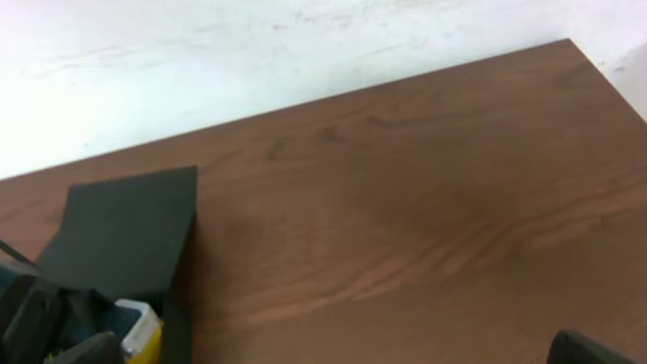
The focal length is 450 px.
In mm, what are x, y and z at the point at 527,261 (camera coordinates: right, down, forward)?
(255, 99, 557)

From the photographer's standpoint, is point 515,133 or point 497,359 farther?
point 515,133

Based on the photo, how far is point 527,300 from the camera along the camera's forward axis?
1.734 feet

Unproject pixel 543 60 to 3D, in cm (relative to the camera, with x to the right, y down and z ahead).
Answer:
(37.0, -20.4, 76.4)

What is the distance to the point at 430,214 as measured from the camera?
2.007ft

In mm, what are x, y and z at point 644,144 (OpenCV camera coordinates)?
(463, -54, 643)

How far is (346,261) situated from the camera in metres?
0.582

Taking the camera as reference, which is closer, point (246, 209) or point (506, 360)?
point (506, 360)

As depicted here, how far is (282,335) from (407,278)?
16.9cm

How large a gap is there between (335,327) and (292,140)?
30.5 cm

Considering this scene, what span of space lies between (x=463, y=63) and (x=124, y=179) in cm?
58.6

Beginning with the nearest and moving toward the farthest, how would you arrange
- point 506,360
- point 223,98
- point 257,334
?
point 506,360
point 257,334
point 223,98

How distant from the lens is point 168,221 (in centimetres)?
62.3

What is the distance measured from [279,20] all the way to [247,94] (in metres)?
0.132

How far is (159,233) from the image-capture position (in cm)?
59.5

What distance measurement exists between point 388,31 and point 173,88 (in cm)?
34.1

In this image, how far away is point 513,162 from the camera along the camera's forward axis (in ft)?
2.120

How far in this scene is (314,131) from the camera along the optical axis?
0.719 meters

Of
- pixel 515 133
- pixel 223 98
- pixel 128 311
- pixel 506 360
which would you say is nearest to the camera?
pixel 128 311

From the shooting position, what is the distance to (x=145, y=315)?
0.400 metres

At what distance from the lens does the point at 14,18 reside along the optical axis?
58.3 cm

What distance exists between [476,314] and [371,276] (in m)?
0.132
